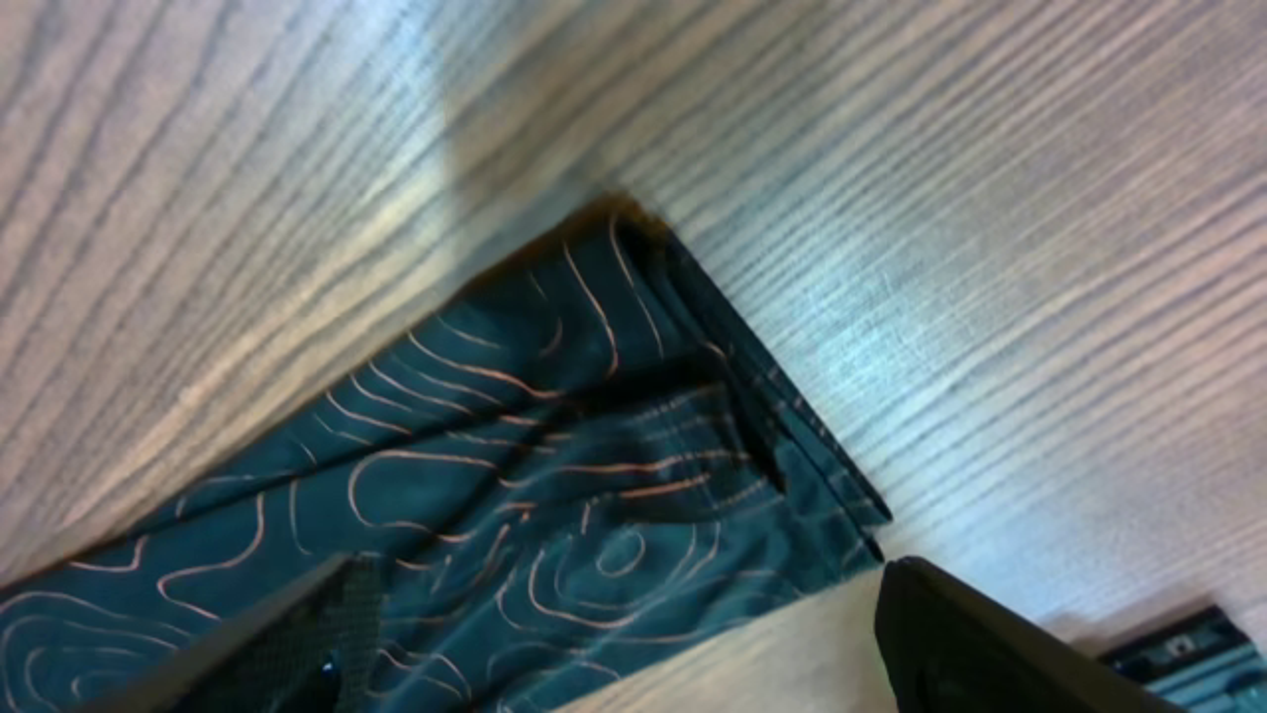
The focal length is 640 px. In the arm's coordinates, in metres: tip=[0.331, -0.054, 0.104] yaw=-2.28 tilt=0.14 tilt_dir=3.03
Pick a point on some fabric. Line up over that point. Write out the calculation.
Fabric: at (583, 468)
Spot straight below the gripper: (601, 302)
Offset right in the picture ≈ -0.007 m
Offset up in the picture ≈ -0.053 m
Picture right, in the arm's axes = (cos(yaw), sin(yaw)) = (cos(-2.28), sin(-2.28)) = (-0.651, -0.759)
Picture up, in the arm's axes = (-sin(yaw), cos(yaw)) = (0.759, -0.651)
Move = offset right × picture right + offset up × picture up = -0.007 × (-0.651, -0.759) + (-0.053) × (0.759, -0.651) = (-0.036, 0.040) m
Target = tip + move = (0.331, -0.054) + (-0.036, 0.040) = (0.295, -0.014) m
Distance to move = √((-0.036)² + 0.040²) = 0.054 m
Lined up before moving (within 0.02 m)? 0.054 ≥ 0.02, so no
